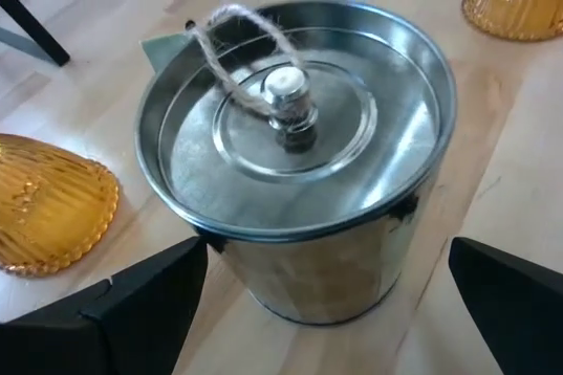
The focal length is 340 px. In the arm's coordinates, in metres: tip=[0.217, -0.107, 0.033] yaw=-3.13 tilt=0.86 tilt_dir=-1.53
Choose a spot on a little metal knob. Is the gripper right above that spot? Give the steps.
Little metal knob: at (286, 94)
Where the gripper would land: (327, 284)
Offset right in the picture ≈ -0.011 m
Offset up in the picture ≈ 0.023 m
Picture right, in the arm's axes = (cos(yaw), sin(yaw)) = (cos(-3.13), sin(-3.13)) = (-1.000, -0.012)
Picture up, in the arm's axes = (-sin(yaw), cos(yaw)) = (0.012, -1.000)
Move = offset right · picture right + offset up · picture up = -0.011 · (-1.000, -0.012) + 0.023 · (0.012, -1.000) = (0.011, -0.023) m
Target = tip + move = (0.217, -0.107) + (0.011, -0.023) = (0.228, -0.130) m
Distance to move = √(0.011² + (-0.023)²) = 0.025 m
Lined up (within 0.02 m)? 0.025 ≥ 0.02, so no
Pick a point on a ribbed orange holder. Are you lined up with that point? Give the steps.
Ribbed orange holder: at (29, 210)
Where the gripper would land: (327, 284)
Offset right in the picture ≈ -0.129 m
Offset up in the picture ≈ 0.029 m
Picture right, in the arm's axes = (cos(yaw), sin(yaw)) = (cos(-3.13), sin(-3.13)) = (-1.000, -0.012)
Picture up, in the arm's axes = (-sin(yaw), cos(yaw)) = (0.012, -1.000)
Move = offset right · picture right + offset up · picture up = -0.129 · (-1.000, -0.012) + 0.029 · (0.012, -1.000) = (0.129, -0.027) m
Target = tip + move = (0.217, -0.107) + (0.129, -0.027) = (0.346, -0.134) m
Distance to move = √(0.129² + (-0.027)²) = 0.132 m
Lined up (within 0.02 m)? 0.132 ≥ 0.02, so no
